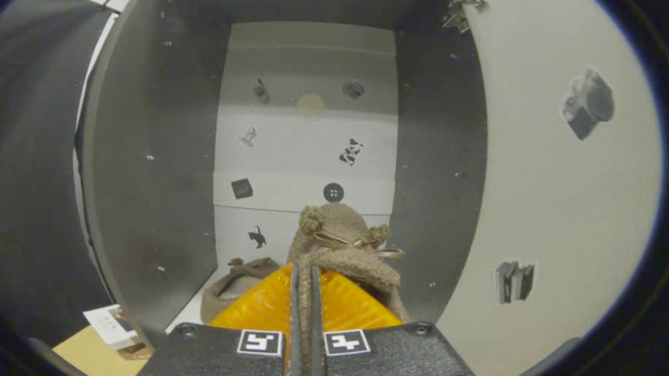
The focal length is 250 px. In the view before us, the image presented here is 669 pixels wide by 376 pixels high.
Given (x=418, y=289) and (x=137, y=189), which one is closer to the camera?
(x=137, y=189)

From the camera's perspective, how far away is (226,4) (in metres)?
0.292

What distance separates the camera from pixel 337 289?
0.381ft

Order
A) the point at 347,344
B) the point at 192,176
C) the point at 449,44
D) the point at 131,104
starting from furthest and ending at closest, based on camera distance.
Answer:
the point at 192,176 > the point at 449,44 > the point at 131,104 > the point at 347,344

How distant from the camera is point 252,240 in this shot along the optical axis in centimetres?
44.9

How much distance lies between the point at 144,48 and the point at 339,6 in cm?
35.5

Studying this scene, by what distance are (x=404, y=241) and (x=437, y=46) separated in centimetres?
34.8

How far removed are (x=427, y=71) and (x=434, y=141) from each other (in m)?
0.127

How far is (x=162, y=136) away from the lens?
9.50 inches

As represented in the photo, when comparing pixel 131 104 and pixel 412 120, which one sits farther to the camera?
pixel 412 120

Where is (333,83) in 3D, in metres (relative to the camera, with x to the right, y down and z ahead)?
(0.003, -0.231, 0.437)

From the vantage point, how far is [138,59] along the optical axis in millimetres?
159

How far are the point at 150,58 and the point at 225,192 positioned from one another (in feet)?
1.015

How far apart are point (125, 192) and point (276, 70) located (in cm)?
37.7

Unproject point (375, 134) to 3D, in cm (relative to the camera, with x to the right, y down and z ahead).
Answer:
(8.0, -11.6, 45.7)

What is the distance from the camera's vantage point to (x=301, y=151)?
444mm

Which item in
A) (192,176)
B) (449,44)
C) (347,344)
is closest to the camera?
(347,344)

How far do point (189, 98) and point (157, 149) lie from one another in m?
0.116

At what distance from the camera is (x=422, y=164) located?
35.1 cm

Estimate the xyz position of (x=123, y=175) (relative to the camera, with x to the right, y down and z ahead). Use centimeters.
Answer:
(-20.1, -1.1, 17.4)

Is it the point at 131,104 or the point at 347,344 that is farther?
the point at 131,104

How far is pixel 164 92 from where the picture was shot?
0.741 ft

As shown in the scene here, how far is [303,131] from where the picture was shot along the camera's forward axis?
44.1 cm
